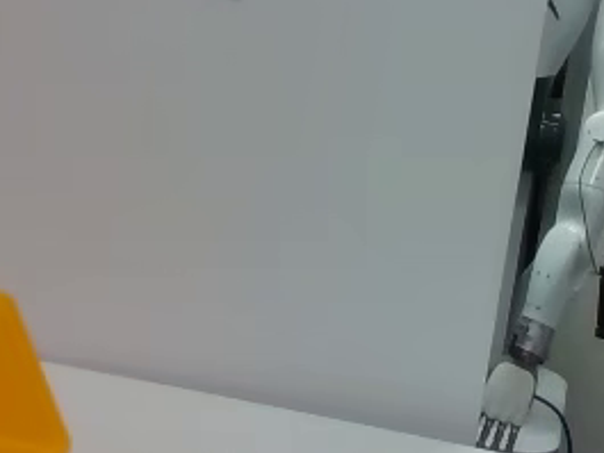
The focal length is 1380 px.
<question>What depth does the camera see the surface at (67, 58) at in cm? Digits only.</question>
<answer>89.0</answer>
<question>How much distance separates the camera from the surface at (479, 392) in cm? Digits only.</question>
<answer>87.6</answer>
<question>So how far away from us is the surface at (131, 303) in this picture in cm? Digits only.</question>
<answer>90.9</answer>
